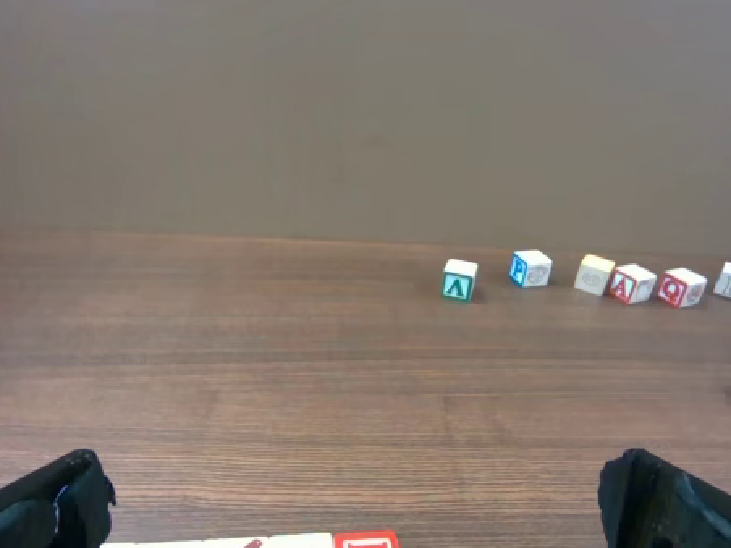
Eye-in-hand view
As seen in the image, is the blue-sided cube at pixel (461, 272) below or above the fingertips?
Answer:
above
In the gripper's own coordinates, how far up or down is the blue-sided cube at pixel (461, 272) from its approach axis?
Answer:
down: 13.2 cm
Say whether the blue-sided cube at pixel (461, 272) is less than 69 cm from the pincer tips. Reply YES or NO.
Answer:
YES
